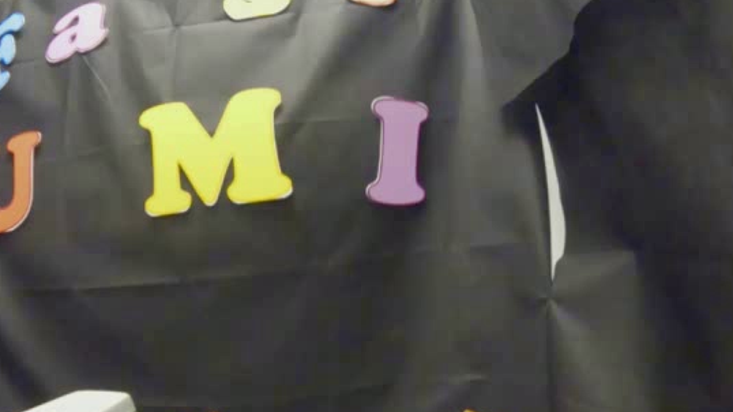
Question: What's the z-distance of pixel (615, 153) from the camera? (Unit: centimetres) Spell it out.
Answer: Sixty-nine centimetres

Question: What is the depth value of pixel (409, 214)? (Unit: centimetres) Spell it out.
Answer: One hundred fourteen centimetres

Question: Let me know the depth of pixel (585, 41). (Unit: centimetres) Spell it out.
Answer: Seventy centimetres

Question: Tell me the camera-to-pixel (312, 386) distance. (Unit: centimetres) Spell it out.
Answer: One hundred nine centimetres

